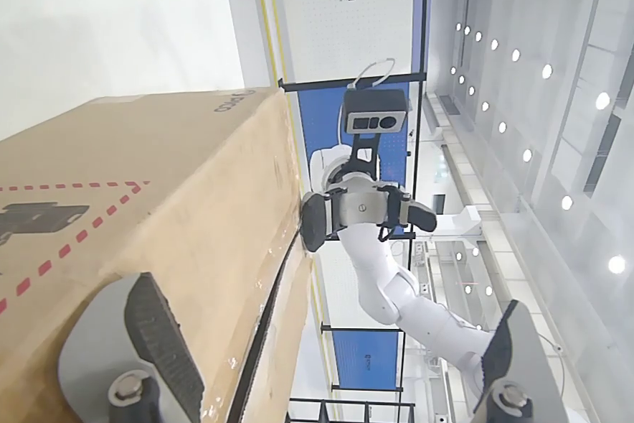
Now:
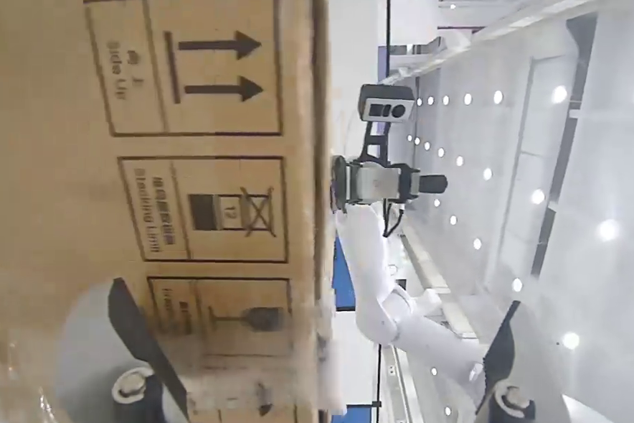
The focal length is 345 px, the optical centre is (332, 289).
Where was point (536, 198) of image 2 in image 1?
[600, 102]
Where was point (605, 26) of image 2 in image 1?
out of view
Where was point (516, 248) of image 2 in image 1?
[571, 161]
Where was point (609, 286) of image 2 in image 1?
out of view
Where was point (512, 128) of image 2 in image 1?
[580, 15]
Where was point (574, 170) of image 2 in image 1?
out of view
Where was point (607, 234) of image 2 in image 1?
out of view
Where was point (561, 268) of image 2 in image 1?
[619, 187]
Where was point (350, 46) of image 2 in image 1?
out of view
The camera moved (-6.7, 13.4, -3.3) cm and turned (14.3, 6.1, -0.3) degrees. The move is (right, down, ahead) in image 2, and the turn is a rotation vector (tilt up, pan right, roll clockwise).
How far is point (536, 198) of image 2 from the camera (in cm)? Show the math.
Match in image 1: (600, 102)
Lens distortion: too large to triangulate
Depth ≈ 523.7 cm
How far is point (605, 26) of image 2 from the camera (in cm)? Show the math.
Match in image 1: out of view, so can't triangulate
Depth ≈ 374.6 cm
